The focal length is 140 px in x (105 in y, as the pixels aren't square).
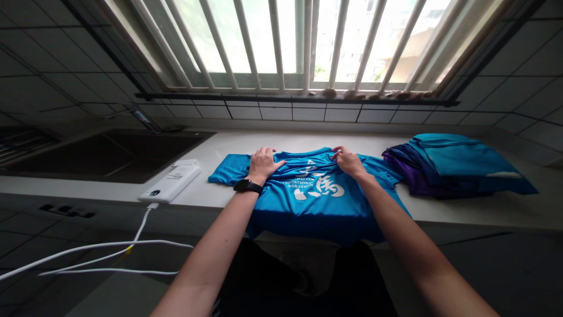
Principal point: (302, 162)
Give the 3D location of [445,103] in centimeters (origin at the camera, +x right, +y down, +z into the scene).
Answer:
(55.9, -30.5, 54.1)

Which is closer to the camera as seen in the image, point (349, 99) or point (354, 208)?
point (354, 208)

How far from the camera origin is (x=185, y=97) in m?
0.603

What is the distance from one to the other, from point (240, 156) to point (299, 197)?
30.7 centimetres

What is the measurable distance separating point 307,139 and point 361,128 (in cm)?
27.4

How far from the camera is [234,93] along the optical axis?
1.904 feet

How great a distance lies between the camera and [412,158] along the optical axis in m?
0.403

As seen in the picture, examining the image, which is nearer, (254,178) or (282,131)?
(254,178)

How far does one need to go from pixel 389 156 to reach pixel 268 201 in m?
0.409

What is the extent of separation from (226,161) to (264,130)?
0.350 meters

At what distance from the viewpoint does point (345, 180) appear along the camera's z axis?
0.401m

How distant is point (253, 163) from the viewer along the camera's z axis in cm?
38.2

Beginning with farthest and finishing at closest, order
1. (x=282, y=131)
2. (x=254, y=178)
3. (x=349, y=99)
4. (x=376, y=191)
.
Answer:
(x=282, y=131)
(x=349, y=99)
(x=254, y=178)
(x=376, y=191)

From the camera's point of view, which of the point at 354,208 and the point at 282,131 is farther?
the point at 282,131

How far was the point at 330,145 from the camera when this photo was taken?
629 millimetres

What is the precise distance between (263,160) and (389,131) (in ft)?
2.113

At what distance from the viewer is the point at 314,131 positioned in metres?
0.726

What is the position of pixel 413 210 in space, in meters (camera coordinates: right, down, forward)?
(0.261, 0.150, 0.326)

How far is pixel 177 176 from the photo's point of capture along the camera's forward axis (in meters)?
0.383

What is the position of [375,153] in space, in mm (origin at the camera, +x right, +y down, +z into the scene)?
(289, -47, 550)

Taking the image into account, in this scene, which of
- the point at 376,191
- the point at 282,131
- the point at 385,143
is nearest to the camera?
the point at 376,191

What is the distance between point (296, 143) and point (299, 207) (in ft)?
1.375

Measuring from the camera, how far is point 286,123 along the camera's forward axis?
0.686 m
